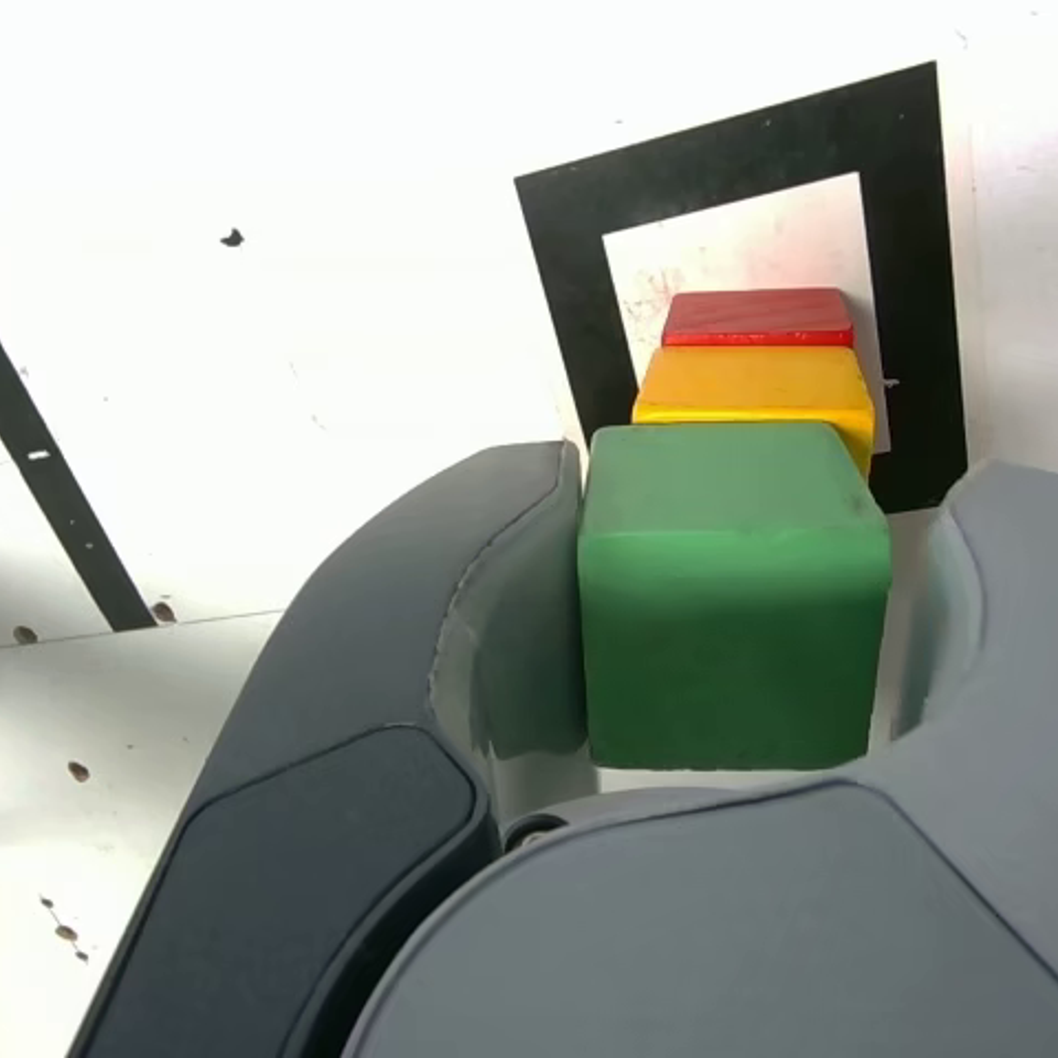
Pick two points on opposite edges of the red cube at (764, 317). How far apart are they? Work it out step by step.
True size: about 4.0 cm
Edge pixels: (666, 317), (851, 317)
Size in pixels = 851 - 666 = 185 px
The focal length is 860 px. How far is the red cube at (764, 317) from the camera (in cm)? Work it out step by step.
Depth = focal length * true size / size in pixels = 860 * 4.0 / 185 = 18.6 cm
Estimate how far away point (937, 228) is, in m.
0.199
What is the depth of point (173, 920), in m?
0.062
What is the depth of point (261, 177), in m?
0.223
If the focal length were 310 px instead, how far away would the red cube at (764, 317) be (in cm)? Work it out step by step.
Depth = focal length * true size / size in pixels = 310 * 4.0 / 185 = 6.7 cm
